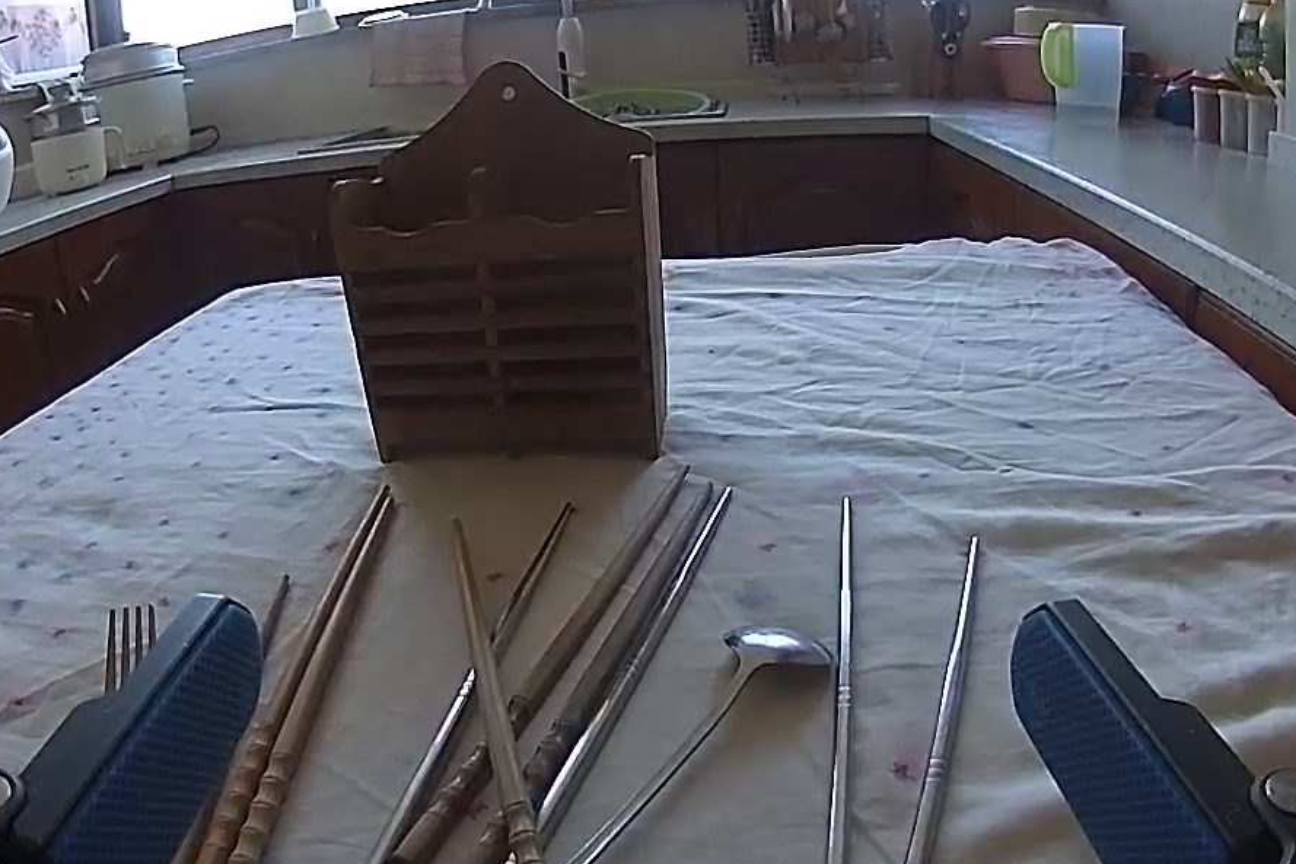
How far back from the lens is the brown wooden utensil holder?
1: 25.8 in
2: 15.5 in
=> 2
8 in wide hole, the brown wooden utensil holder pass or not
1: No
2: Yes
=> 2
